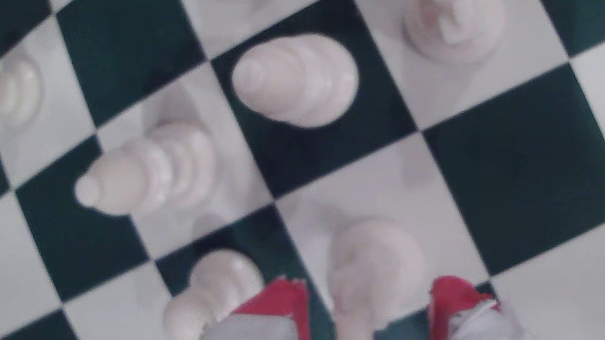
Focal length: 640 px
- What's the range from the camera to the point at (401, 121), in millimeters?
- 141 millimeters
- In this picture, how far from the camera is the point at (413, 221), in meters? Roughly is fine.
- 0.14 meters
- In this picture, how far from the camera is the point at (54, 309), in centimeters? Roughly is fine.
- 17 centimeters
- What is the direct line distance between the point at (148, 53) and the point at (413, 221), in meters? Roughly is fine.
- 0.08 meters
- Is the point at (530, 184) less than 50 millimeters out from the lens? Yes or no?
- no
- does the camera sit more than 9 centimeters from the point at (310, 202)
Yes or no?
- yes
